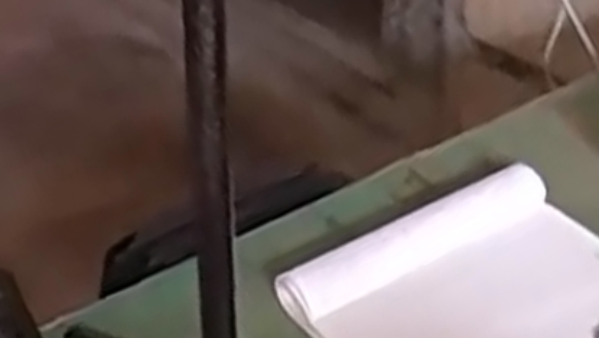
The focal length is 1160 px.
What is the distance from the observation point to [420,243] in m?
0.722

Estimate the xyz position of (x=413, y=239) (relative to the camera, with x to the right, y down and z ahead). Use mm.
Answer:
(72, 44, 723)

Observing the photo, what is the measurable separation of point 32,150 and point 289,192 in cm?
115.8

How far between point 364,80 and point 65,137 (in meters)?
0.498

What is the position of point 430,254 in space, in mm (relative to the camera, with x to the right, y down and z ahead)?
(82, 54, 720)

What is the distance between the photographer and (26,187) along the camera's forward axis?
180.8 centimetres

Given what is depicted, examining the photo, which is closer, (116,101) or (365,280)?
(365,280)

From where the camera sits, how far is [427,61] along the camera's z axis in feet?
5.399

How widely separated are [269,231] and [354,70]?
998mm

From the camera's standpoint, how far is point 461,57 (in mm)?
1567

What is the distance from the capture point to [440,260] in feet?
2.346

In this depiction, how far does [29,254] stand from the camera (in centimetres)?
171.9

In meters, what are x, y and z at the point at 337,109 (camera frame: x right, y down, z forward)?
(0.058, -0.092, 1.773)

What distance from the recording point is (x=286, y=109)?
1.821 m

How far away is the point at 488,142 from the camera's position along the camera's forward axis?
85.6 cm

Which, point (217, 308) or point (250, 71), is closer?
point (217, 308)

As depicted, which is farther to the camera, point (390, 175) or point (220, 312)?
point (390, 175)

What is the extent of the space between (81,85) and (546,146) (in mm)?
1237

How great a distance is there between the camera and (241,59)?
184.4 centimetres

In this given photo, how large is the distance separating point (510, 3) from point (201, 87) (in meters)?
1.222

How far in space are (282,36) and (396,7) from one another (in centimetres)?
23.6

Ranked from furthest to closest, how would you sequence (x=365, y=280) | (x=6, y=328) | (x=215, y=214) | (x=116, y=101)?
(x=116, y=101)
(x=365, y=280)
(x=6, y=328)
(x=215, y=214)

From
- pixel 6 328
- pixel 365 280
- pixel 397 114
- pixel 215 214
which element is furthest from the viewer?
pixel 397 114
